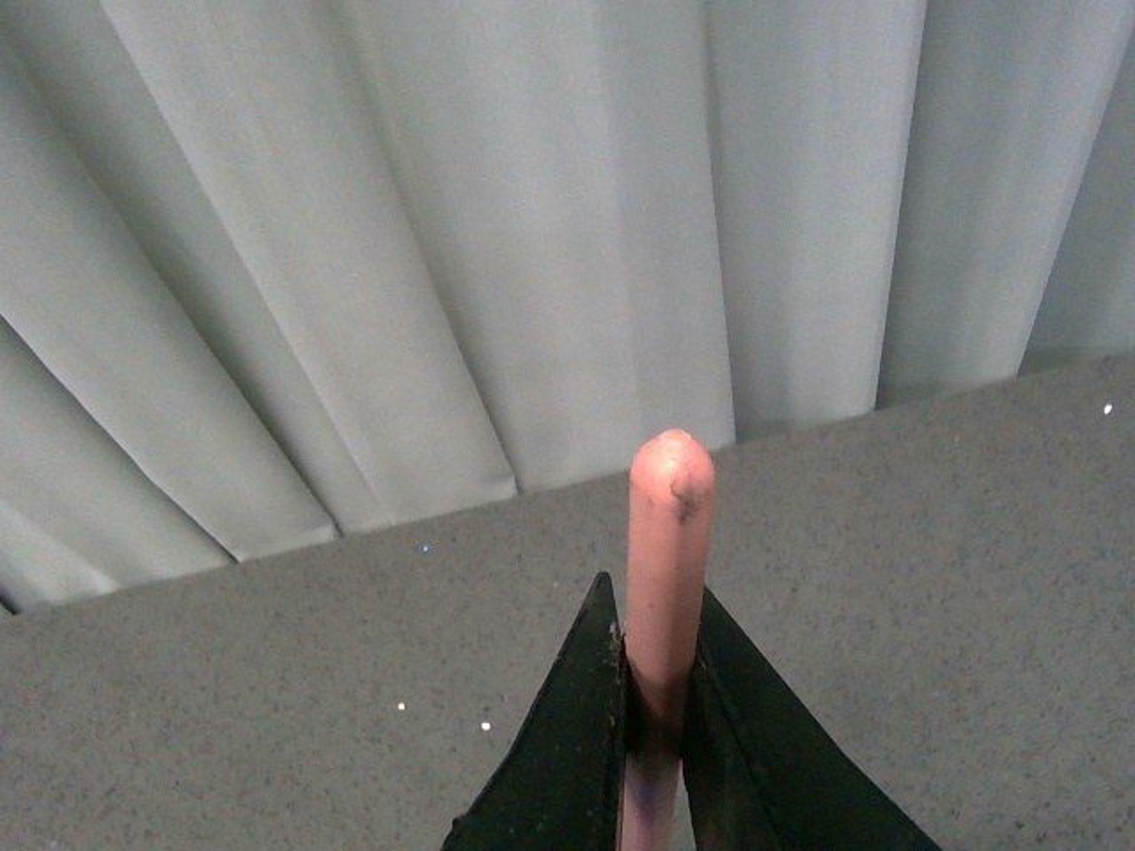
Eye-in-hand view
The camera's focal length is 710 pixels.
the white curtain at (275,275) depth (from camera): 0.362 m
